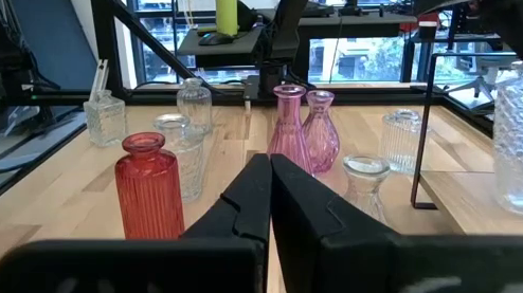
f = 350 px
To grab the ribbed pink vase at pixel [320, 130] from the side while staying clear of the red vase at pixel [145, 169], approach from its left or right side, camera's view? right
If the ribbed pink vase at pixel [320, 130] had been mistakenly moved to exactly where the red vase at pixel [145, 169] is, which way would it need to go back in the image, left or right? right
If a radar at the camera scanned the scene, which of the ribbed pink vase at pixel [320, 130] or the red vase at pixel [145, 169] would give the shorter echo delay? the red vase
If the red vase at pixel [145, 169] were perfectly sharp in this shot, would any blur on the ribbed pink vase at pixel [320, 130] come from it being in front of the focus or behind the focus? behind the focus
